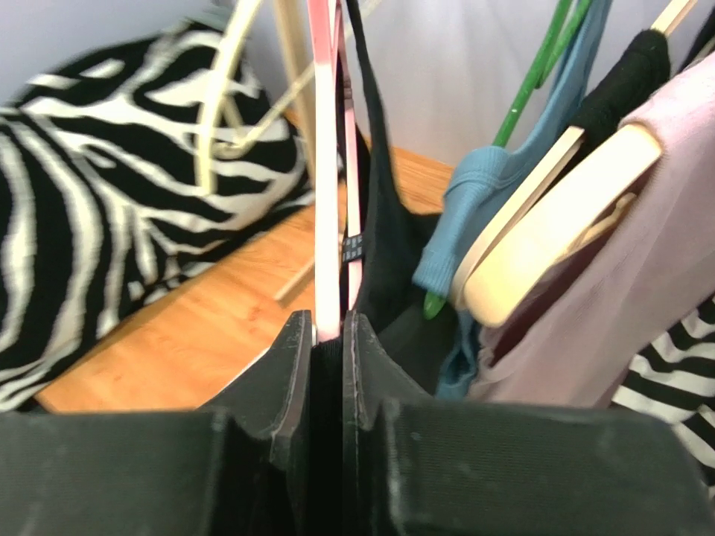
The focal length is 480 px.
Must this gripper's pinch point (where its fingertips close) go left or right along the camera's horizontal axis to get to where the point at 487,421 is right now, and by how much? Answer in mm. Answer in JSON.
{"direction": "right", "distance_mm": 20}

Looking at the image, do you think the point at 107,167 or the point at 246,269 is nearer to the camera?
the point at 107,167

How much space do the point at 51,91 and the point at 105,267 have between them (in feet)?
0.833

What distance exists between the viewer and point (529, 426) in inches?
1.34

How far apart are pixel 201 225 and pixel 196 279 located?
10.6 centimetres

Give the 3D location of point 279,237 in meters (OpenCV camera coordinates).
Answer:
(-0.134, -0.051, 0.814)

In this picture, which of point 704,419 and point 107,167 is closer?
point 704,419

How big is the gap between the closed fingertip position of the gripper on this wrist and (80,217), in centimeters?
60.1

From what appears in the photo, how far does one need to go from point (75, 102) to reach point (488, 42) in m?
0.577

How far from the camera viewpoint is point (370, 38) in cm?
77.1

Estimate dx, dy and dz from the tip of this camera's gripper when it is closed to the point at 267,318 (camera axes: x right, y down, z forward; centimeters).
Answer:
(-12.7, 6.1, 57.3)

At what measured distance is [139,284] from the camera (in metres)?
0.699

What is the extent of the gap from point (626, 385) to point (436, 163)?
503mm

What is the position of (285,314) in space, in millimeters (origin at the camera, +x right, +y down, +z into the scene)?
(-110, 71, 725)

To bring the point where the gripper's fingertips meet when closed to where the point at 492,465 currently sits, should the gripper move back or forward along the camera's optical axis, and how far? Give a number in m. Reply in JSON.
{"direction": "back", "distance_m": 0.117}

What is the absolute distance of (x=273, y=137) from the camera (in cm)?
79.0

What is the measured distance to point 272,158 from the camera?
776mm

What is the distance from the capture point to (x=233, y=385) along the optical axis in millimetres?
88

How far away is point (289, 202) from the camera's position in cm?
83.7

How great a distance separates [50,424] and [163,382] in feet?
2.328

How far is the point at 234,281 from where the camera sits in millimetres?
768

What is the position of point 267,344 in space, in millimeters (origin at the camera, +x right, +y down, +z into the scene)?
(-132, 112, 698)

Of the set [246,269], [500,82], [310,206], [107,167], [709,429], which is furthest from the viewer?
[310,206]

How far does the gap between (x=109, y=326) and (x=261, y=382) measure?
719 millimetres

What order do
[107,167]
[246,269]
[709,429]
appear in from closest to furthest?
[709,429] < [107,167] < [246,269]

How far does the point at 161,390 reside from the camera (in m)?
0.667

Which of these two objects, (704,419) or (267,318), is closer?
(704,419)
